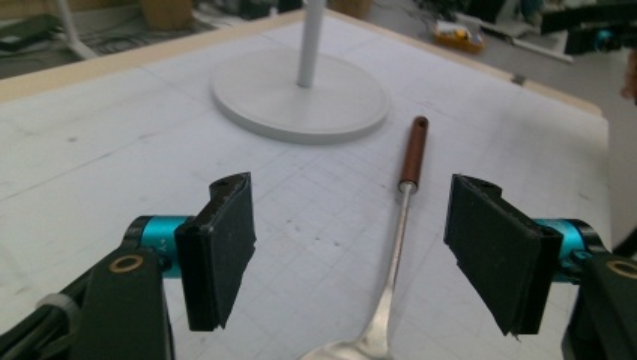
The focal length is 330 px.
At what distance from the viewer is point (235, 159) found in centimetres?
28.8

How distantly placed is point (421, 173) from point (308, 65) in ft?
0.579

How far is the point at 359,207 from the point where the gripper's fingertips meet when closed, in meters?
0.155

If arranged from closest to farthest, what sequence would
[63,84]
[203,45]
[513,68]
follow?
[63,84] < [203,45] < [513,68]

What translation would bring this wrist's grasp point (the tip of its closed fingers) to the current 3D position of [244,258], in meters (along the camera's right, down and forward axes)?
(-0.031, 0.015, -0.022)

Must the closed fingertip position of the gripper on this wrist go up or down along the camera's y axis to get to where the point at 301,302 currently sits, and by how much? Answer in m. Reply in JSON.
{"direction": "down", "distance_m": 0.068}

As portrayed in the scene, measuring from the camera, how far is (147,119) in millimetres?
315

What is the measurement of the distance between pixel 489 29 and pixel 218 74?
3569 mm

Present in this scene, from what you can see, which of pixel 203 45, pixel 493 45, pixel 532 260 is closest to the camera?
pixel 532 260

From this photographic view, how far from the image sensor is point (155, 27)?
81.33 inches

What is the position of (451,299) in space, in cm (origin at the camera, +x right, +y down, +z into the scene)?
(8.8, 7.9, 21.6)

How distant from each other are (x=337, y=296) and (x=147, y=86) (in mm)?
307

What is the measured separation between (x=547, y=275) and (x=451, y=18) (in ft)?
12.028

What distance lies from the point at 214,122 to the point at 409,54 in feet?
1.213

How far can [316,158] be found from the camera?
0.306 meters

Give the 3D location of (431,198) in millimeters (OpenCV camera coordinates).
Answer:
(99, 16, 286)

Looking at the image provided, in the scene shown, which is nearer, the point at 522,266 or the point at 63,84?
the point at 522,266

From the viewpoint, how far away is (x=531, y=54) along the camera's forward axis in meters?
2.886

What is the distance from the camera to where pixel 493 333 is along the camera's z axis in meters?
0.202

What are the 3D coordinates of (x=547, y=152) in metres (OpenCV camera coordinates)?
(0.264, -0.032, 0.374)

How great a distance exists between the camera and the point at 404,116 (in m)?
0.388

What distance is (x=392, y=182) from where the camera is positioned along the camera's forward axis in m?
0.295

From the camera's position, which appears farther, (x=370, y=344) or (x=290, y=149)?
(x=290, y=149)

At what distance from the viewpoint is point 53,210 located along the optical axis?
8.81 inches

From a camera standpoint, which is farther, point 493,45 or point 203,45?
point 493,45

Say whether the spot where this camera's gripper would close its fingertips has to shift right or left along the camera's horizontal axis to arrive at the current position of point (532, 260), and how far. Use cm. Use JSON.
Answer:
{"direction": "right", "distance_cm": 3.5}

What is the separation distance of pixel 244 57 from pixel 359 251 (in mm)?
304
